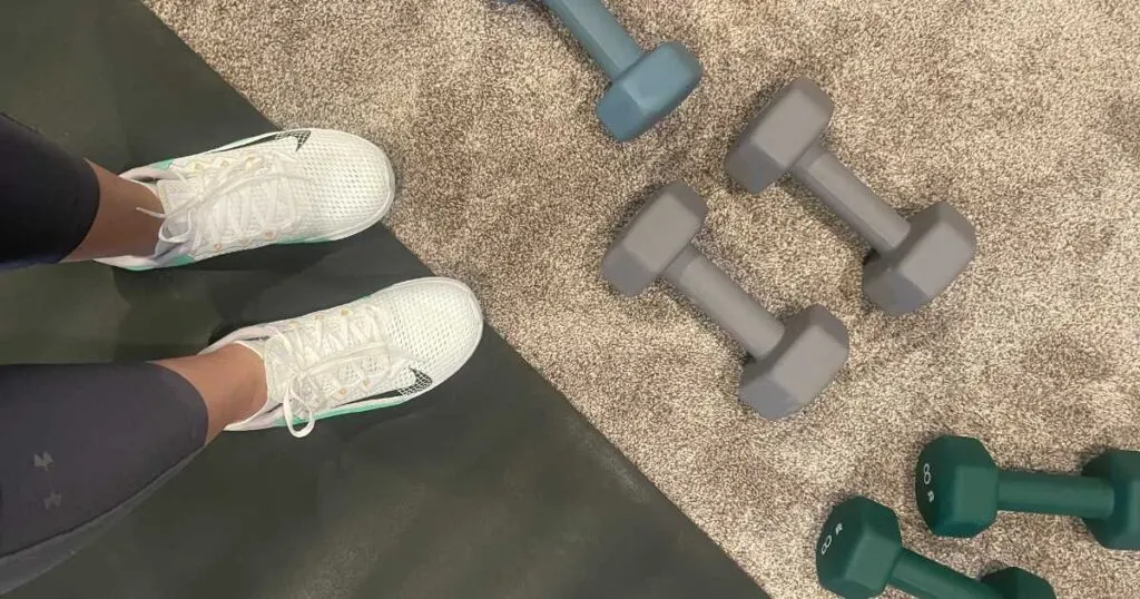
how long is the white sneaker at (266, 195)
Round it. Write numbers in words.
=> nine inches
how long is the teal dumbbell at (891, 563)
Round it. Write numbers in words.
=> eight inches
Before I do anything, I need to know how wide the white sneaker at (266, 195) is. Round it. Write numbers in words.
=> three inches
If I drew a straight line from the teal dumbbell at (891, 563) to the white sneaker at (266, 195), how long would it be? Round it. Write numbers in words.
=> twenty-two inches
